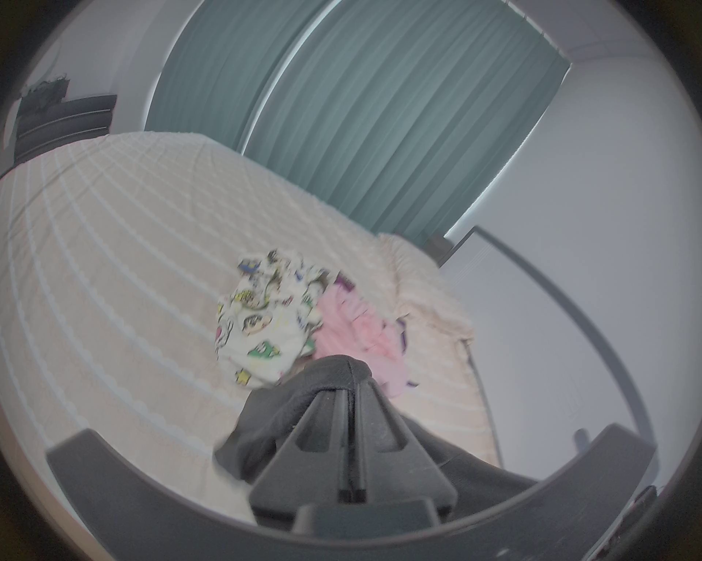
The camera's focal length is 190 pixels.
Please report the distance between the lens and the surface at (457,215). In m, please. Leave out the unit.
1.384

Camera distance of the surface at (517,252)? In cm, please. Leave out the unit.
72.3

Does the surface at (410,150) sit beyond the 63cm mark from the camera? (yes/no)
yes

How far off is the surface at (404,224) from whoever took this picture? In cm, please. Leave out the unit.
151.4

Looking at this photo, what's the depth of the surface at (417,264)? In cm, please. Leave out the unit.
92.2

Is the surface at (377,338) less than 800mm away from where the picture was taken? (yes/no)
yes

